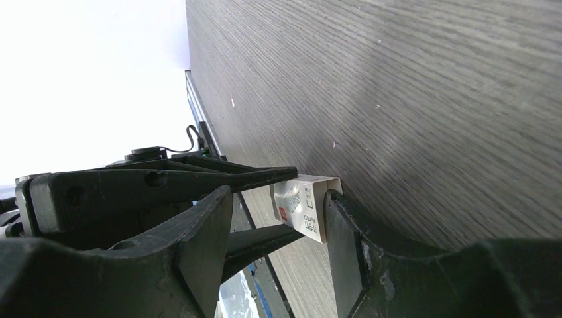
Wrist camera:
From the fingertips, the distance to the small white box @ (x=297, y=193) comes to 13 millimetres.
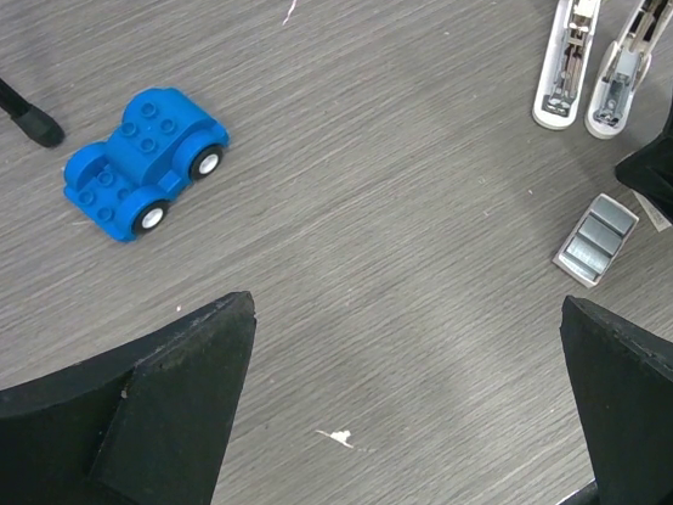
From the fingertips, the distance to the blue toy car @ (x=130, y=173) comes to 235 millimetres.
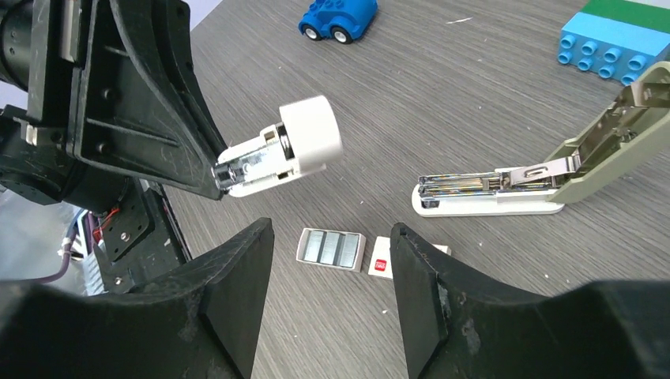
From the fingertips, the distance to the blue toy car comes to 311 millimetres.
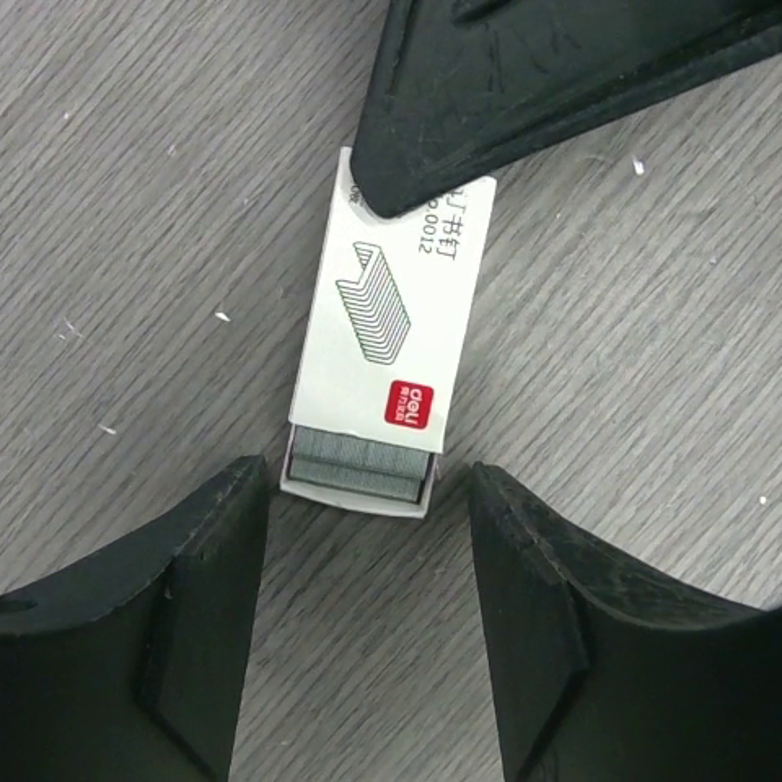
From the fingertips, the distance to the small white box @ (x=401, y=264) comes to 46 millimetres.
